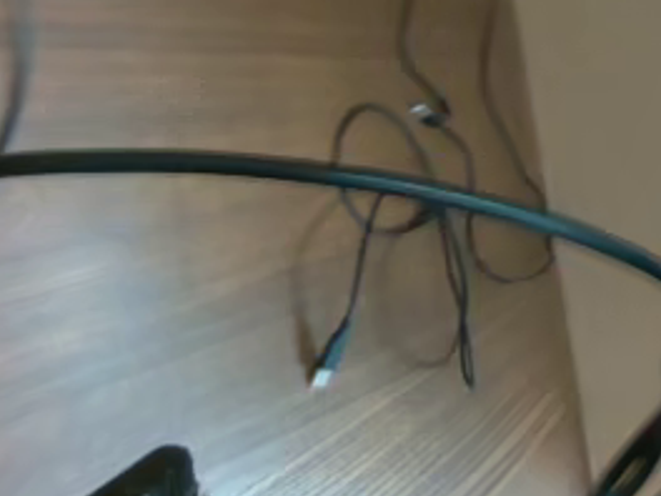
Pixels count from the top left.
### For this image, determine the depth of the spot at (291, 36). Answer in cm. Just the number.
55.5

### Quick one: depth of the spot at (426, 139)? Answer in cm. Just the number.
67.2

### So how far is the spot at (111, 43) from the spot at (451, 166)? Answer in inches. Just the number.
13.3

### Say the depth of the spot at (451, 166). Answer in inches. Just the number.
27.6

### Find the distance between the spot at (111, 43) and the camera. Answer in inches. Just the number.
17.7

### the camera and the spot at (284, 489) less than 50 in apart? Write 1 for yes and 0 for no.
1

